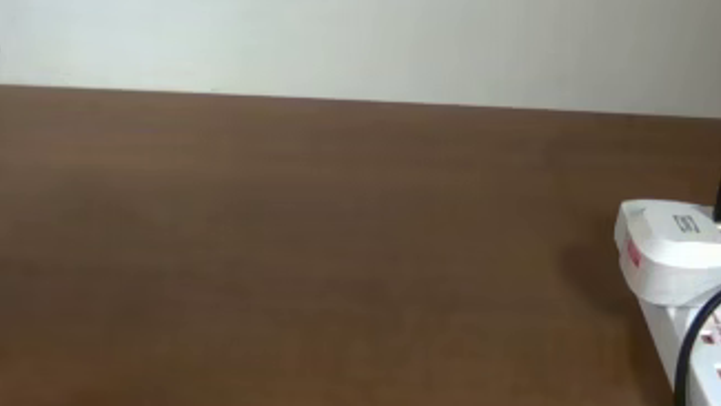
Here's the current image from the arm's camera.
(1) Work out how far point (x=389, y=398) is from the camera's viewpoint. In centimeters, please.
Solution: 33.4
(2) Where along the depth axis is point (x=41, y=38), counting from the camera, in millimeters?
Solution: 618
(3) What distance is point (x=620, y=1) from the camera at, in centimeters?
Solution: 58.0
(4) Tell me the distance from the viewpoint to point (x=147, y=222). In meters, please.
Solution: 0.453
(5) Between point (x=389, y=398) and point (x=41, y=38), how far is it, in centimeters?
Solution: 47.2
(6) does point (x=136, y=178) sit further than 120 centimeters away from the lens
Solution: no
